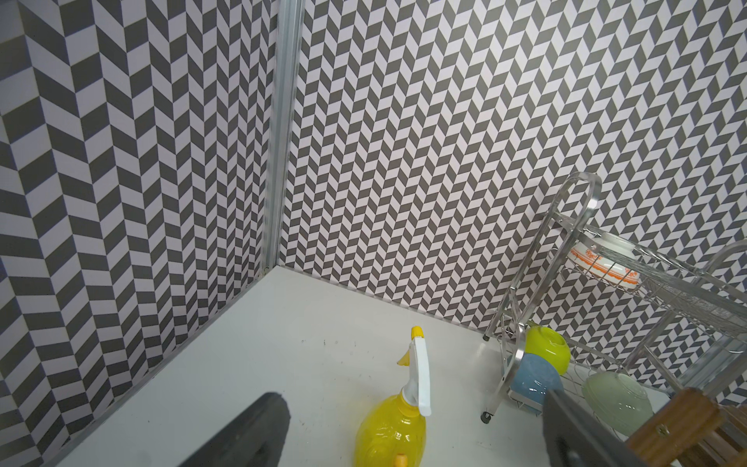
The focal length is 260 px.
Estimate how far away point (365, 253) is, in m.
0.655
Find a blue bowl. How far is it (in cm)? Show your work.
Location: (538, 378)
Opposite edges: (529, 399), (548, 361)
Span in pixels = √((548 − 529)² + (399 − 361)²) = 42 px
Physical span ≈ 8.0 cm
Depth = focal length × physical span ÷ span in pixels = 260 × 8.0 ÷ 42 = 49.5 cm
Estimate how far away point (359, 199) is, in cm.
60.4
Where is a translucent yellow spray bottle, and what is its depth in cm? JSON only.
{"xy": [390, 440], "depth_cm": 31.1}
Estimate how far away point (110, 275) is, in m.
0.298
